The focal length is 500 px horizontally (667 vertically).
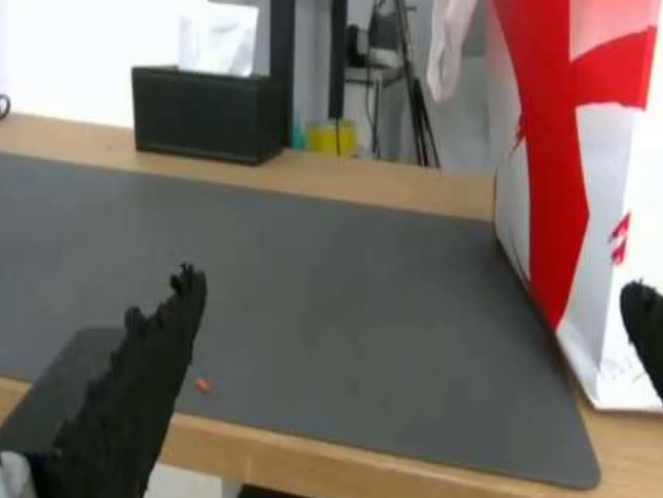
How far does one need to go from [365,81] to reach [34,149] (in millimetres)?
1400

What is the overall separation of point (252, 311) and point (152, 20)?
27.71 inches

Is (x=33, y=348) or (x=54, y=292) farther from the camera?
(x=54, y=292)

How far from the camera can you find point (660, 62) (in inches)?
9.56

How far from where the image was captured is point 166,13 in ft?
3.062

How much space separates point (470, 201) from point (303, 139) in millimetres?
627

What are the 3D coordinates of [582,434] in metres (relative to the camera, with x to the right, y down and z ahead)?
(0.145, 0.080, 0.271)

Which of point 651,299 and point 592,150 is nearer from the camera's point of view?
point 651,299

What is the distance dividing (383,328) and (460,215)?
283 millimetres

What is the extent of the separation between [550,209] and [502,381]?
0.294ft

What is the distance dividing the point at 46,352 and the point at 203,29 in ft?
1.921

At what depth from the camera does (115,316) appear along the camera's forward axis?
1.218 feet

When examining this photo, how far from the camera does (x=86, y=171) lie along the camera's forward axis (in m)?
0.673

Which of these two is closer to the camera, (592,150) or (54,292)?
(592,150)

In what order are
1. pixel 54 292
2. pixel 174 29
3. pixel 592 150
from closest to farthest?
pixel 592 150
pixel 54 292
pixel 174 29

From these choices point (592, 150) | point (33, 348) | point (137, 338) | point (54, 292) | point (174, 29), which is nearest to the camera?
point (137, 338)

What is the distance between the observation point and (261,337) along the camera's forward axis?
0.352 m

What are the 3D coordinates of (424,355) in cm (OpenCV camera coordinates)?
(6.5, 5.6, 33.8)

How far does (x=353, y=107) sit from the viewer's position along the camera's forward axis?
2.011 m

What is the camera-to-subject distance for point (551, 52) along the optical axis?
296 millimetres

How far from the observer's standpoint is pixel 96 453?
84 mm

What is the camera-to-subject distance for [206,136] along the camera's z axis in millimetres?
777

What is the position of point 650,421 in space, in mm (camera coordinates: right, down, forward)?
(194, 79, 282)
